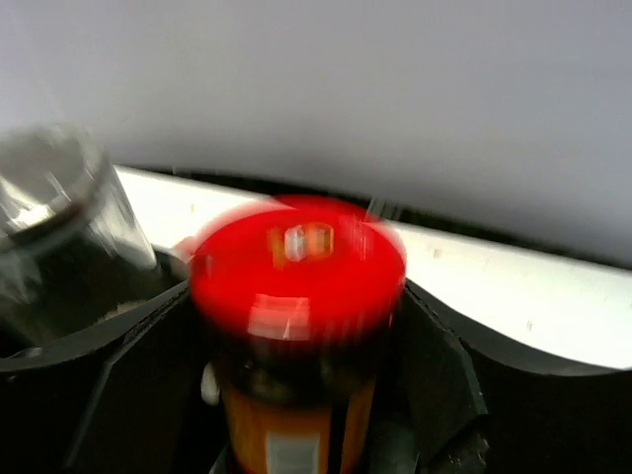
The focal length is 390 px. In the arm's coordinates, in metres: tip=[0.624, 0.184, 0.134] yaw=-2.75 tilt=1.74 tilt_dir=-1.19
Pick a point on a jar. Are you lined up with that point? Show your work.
Jar: pixel (77, 259)
Spot straight below the gripper: (299, 285)
Gap right in the picture ≈ -0.073 m
Gap up in the picture ≈ -0.008 m (measured parallel to the ground, though from here the point appears above the landing spot)
Picture right, in the arm's axes = (cos(yaw), sin(yaw)) = (cos(-2.75), sin(-2.75)) = (-0.924, -0.382)
Picture up, in the arm's axes = (-sin(yaw), cos(yaw)) = (0.382, -0.924)
Move = gap right × picture right + gap up × picture up = -0.073 × (-0.924, -0.382) + (-0.008) × (0.382, -0.924) = (0.064, 0.035) m
Goal = tip + move = (0.624, 0.184) + (0.064, 0.035) = (0.688, 0.219) m
Distance to move = √(0.064² + 0.035²) = 0.073 m
Lined up (within 0.02 m)? 0.073 ≥ 0.02, so no
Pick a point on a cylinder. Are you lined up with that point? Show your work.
Cylinder: pixel (297, 276)
Spot straight below the gripper: (299, 285)
Gap right in the picture ≈ 0.004 m
Gap up in the picture ≈ -0.030 m (measured parallel to the ground, though from here the point appears above the landing spot)
Picture right, in the arm's axes = (cos(yaw), sin(yaw)) = (cos(-2.75), sin(-2.75)) = (-0.924, -0.382)
Picture up, in the arm's axes = (-sin(yaw), cos(yaw)) = (0.382, -0.924)
Move = gap right × picture right + gap up × picture up = 0.004 × (-0.924, -0.382) + (-0.030) × (0.382, -0.924) = (-0.015, 0.026) m
Goal = tip + move = (0.624, 0.184) + (-0.015, 0.026) = (0.609, 0.210) m
Distance to move = √((-0.015)² + 0.026²) = 0.030 m
Lined up (within 0.02 m)? 0.030 ≥ 0.02, so no
